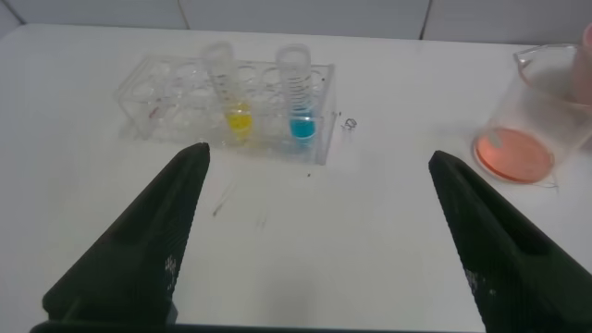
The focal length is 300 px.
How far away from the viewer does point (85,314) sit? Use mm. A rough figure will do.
60
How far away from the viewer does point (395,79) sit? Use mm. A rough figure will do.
407
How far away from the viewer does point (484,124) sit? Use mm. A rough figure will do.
347
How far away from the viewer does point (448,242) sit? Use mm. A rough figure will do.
271
